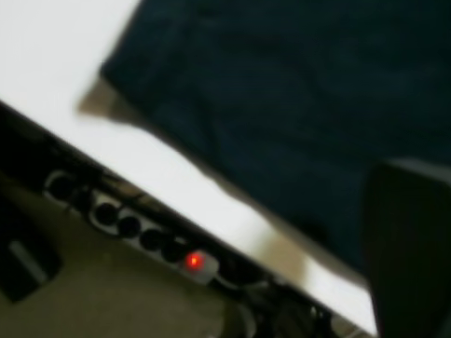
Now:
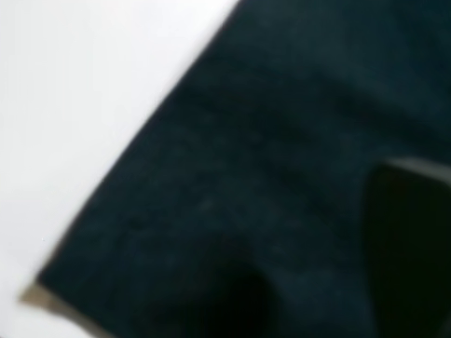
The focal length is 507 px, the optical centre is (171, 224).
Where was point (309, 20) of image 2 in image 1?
out of view
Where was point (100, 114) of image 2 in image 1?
out of view
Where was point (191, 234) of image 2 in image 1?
[273, 19]
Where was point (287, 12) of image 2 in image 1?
out of view
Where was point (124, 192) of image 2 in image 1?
out of view
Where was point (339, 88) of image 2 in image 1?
out of view
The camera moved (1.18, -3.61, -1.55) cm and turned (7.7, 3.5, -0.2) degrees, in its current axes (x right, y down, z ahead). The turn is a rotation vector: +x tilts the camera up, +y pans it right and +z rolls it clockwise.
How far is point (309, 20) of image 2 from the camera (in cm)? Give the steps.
Match in image 1: out of view, so can't triangulate
Depth: about 14.7 cm
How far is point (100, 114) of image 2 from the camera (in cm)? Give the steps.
Match in image 1: out of view, so can't triangulate
Depth: about 14.4 cm
